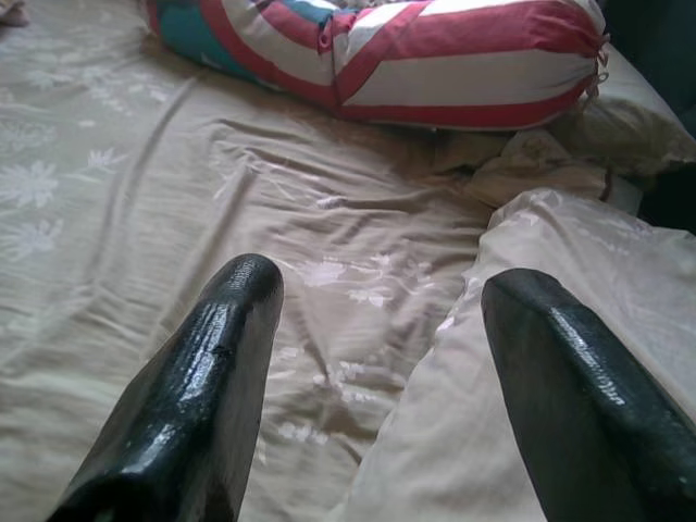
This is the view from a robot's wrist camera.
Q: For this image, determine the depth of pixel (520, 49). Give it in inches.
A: 24.6 inches
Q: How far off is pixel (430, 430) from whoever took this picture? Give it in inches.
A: 12.6 inches
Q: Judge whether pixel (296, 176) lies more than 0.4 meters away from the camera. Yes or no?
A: Yes
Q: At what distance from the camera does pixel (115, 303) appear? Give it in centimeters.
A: 44.4 centimeters
